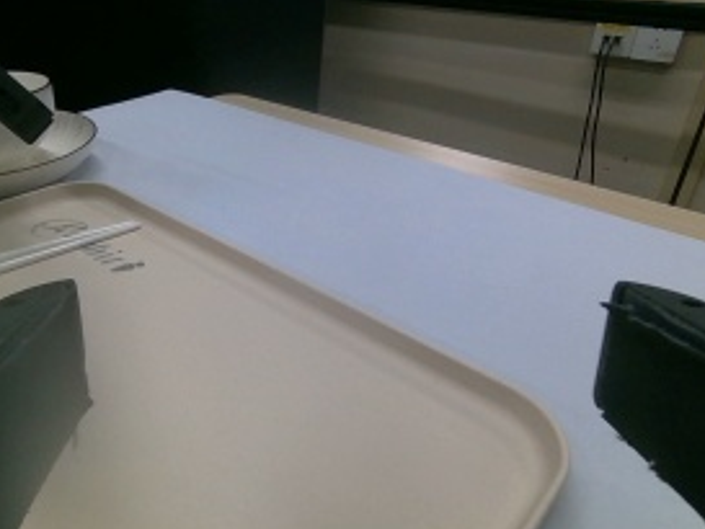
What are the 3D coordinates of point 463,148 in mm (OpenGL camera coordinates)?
(313, 335, -1662)

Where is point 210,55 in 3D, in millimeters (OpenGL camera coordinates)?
(-275, 404, -1057)

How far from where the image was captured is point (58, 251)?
333 mm

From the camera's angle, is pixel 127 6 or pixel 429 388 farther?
pixel 127 6

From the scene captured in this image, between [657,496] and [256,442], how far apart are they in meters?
0.151

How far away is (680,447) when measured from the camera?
0.258 feet

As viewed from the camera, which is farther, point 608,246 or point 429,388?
point 608,246

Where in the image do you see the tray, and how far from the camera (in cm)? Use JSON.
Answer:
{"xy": [285, 383], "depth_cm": 25.1}

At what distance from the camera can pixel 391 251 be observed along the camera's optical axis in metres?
0.364

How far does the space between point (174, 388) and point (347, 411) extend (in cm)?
7.8

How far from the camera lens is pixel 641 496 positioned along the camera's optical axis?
0.718 feet

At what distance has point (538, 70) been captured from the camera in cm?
146.1

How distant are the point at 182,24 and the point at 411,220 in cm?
78.4

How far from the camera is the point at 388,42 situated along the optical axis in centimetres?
165.8

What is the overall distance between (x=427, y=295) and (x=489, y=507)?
13.7 cm

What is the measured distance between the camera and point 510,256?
1.206 feet

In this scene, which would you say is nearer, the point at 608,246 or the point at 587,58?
the point at 608,246

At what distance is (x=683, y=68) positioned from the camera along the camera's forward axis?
4.291ft
